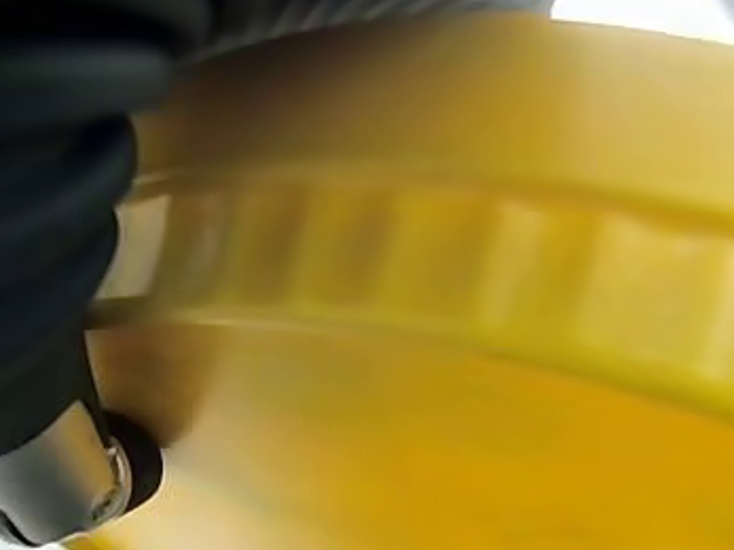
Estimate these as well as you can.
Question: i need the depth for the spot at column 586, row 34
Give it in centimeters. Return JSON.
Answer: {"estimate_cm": 7.4}

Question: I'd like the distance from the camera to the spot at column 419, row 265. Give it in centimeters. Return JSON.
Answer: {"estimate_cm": 6.5}

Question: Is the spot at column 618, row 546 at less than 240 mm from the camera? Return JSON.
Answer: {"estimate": true}

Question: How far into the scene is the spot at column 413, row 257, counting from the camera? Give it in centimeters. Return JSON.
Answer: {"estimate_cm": 6.6}

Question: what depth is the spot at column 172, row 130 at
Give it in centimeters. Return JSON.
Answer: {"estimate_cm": 8.1}

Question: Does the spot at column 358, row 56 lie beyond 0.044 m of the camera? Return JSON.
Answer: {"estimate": true}

